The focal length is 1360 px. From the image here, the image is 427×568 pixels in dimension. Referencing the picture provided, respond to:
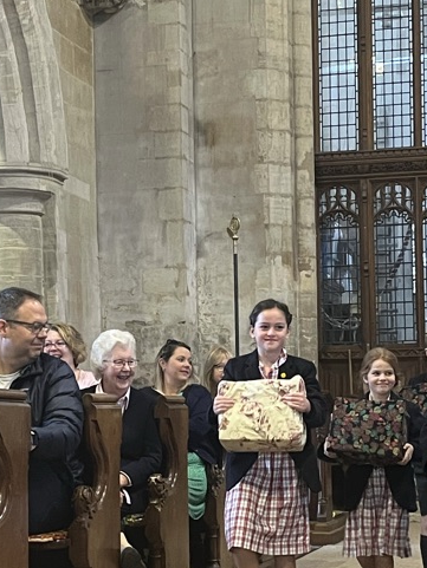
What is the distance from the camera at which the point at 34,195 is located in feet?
38.4

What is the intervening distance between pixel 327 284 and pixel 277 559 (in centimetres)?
816

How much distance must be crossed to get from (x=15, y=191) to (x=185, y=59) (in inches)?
100

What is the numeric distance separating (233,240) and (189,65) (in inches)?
77.1

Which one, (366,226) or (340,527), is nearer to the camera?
(340,527)

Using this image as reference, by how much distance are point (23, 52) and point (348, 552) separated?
6.84 metres

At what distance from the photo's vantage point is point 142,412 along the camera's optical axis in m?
6.06

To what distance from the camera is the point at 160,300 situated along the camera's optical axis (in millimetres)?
12791

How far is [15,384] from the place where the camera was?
5235 mm

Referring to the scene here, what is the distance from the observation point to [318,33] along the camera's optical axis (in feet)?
45.8

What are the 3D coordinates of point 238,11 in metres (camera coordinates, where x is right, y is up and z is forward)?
(0.24, 2.64, 13.38)

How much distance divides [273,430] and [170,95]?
794cm

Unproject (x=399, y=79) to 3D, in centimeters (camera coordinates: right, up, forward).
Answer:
(186, 205, 1373)

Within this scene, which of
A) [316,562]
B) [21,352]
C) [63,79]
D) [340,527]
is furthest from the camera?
[63,79]

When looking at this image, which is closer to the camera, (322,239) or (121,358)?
(121,358)

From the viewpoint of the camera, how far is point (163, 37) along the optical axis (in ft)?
42.9

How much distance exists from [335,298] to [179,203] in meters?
1.95

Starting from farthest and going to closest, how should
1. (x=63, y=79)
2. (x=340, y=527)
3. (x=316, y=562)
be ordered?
1. (x=63, y=79)
2. (x=340, y=527)
3. (x=316, y=562)

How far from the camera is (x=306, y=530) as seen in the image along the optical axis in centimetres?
567

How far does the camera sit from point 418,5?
13.7 meters

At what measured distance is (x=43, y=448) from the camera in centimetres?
492

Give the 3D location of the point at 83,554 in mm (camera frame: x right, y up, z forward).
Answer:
(-491, -1021, 5090)

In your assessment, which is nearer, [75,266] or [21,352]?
[21,352]
